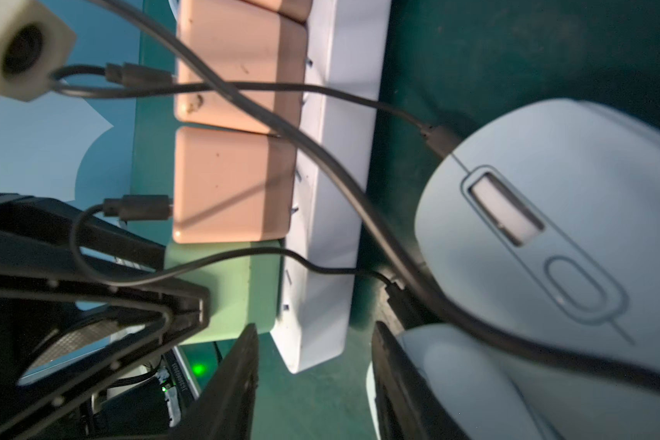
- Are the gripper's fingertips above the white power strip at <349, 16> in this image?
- No.
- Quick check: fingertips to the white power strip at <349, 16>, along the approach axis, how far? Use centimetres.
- 4.6 centimetres.
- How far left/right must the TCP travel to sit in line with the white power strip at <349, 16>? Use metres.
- 0.013 metres right.
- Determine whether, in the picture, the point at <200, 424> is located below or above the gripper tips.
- Below.
